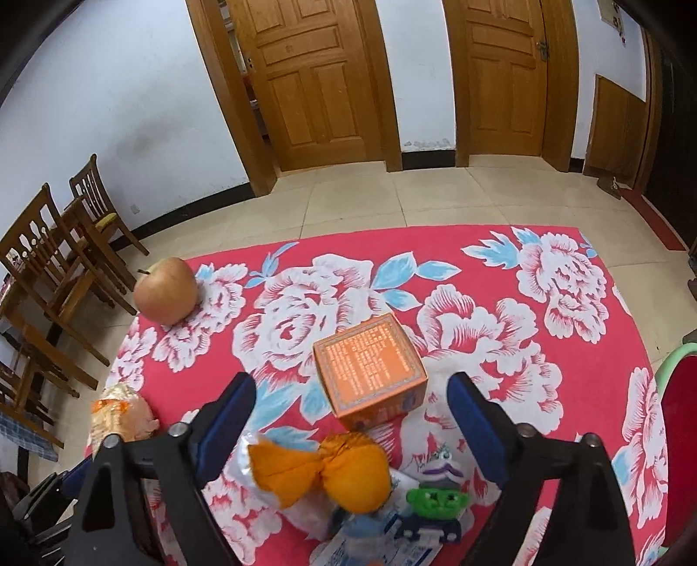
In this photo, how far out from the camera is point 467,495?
88 millimetres

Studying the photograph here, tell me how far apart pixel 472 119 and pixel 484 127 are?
116mm

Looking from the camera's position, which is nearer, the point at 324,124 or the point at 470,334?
the point at 470,334

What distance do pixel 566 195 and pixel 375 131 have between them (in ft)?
4.25

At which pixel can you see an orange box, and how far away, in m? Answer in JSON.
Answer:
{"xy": [370, 369], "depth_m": 0.125}

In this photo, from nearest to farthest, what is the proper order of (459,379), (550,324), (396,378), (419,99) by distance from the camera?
1. (459,379)
2. (396,378)
3. (550,324)
4. (419,99)

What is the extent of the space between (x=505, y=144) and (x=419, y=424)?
213.5 cm

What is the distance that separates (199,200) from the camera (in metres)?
1.62

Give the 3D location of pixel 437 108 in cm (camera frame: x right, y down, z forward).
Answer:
(50.3, -111.4, 117.2)

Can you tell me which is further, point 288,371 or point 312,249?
point 312,249

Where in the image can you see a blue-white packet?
(379, 539)

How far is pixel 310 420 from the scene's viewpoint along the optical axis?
158 mm

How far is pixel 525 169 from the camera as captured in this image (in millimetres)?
1380

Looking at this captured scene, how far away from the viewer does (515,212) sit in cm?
109.6

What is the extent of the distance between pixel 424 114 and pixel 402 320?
1.55m

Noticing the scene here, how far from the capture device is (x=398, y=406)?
0.13m

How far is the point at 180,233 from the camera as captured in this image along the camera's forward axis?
5.335ft

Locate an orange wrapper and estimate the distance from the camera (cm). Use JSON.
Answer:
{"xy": [331, 472], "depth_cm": 10.1}

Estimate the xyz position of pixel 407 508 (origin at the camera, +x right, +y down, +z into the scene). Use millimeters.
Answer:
(27, 98, 97)

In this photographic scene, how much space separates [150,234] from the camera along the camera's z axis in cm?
179.5
